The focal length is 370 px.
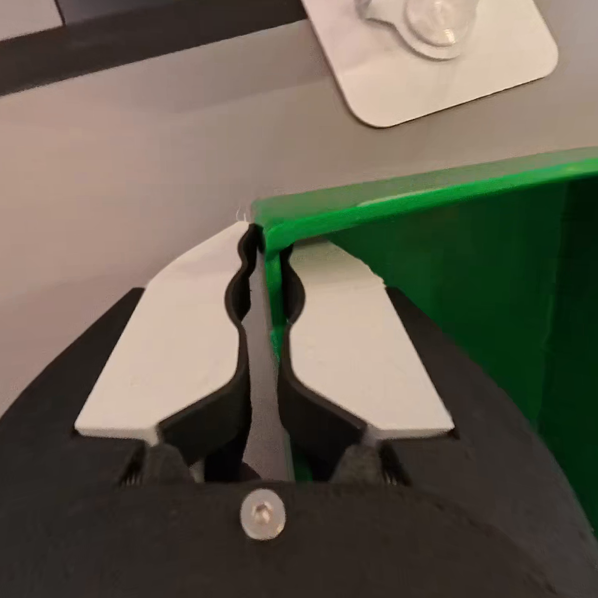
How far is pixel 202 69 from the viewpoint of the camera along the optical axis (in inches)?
11.36

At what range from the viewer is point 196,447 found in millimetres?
72

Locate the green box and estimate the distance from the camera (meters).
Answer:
[495,290], 0.237 meters

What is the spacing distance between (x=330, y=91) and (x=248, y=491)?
33.4 centimetres

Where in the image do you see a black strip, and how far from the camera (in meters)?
(89, 49), 0.268 meters

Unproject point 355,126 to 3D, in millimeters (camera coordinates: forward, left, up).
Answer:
(317, -48, 152)

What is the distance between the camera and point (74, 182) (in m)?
0.263

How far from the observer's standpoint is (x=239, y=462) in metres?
0.283

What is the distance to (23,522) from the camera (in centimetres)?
5.2

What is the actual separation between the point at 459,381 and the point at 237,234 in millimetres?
70

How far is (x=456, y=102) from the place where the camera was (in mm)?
336

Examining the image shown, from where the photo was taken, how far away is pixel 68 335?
0.259 metres

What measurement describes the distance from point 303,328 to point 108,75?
0.307 metres

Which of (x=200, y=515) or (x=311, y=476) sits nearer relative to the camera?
(x=200, y=515)

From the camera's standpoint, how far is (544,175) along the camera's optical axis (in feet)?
0.375

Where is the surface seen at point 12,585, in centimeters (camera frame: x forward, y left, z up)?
(4.4, 3.3, -3.2)

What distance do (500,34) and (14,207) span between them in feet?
1.493
